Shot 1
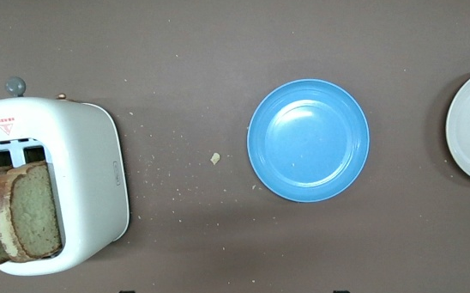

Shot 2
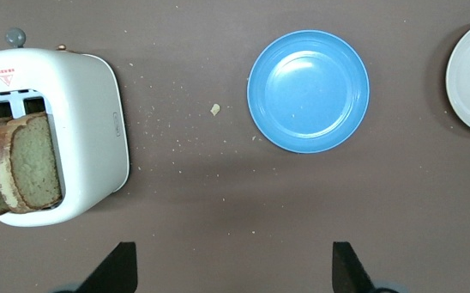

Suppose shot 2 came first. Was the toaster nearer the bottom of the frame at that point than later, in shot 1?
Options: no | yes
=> no
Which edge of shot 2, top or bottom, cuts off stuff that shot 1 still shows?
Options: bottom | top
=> top
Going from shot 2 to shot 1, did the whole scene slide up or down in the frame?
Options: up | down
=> down
